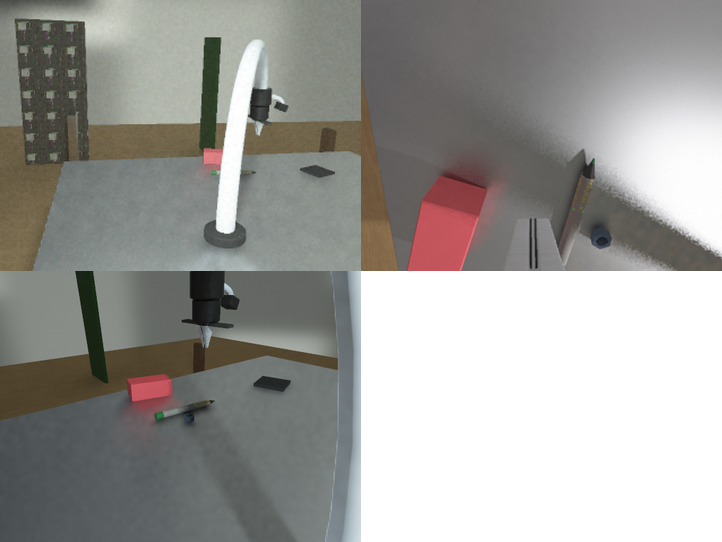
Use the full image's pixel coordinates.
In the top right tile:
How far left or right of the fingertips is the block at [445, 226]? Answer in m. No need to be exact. Left by 0.08 metres.
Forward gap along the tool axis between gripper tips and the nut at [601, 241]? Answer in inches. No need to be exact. About 4 inches.
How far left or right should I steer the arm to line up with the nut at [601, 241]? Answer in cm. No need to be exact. Right by 8 centimetres.
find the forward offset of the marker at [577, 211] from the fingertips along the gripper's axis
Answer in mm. About 99 millimetres.
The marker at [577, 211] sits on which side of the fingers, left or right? Right.
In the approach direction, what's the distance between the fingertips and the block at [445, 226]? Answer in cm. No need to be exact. About 7 centimetres.
